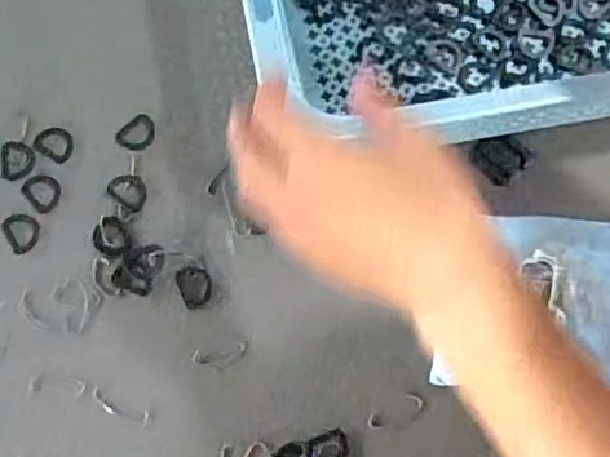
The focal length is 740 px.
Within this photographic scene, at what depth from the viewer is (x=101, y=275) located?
0.50 m

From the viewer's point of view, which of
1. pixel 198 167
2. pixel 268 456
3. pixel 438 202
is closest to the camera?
pixel 438 202

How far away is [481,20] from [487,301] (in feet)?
1.18

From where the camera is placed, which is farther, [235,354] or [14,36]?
[14,36]

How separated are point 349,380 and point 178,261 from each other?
0.468ft

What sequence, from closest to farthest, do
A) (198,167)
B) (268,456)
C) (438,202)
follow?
(438,202) < (268,456) < (198,167)

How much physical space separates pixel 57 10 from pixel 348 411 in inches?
14.94

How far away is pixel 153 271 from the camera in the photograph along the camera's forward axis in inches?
19.98

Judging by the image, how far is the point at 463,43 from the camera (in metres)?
0.57

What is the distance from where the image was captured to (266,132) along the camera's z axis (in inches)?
12.89

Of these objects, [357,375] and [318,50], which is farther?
[318,50]

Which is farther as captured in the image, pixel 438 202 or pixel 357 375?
pixel 357 375

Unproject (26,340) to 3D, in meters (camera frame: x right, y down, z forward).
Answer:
(-0.187, 0.075, 0.486)

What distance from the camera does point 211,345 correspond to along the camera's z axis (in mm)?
493

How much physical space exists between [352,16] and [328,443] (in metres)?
0.32

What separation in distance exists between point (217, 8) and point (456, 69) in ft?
0.64

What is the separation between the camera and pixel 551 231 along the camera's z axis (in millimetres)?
503

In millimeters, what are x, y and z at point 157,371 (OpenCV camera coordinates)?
(-98, 94, 483)

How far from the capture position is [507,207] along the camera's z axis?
0.52 m

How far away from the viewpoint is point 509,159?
0.54 metres

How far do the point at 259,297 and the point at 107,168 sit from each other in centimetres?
14.5

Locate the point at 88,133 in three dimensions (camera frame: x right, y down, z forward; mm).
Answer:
(-161, -71, 541)

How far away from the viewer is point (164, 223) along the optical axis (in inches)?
20.45
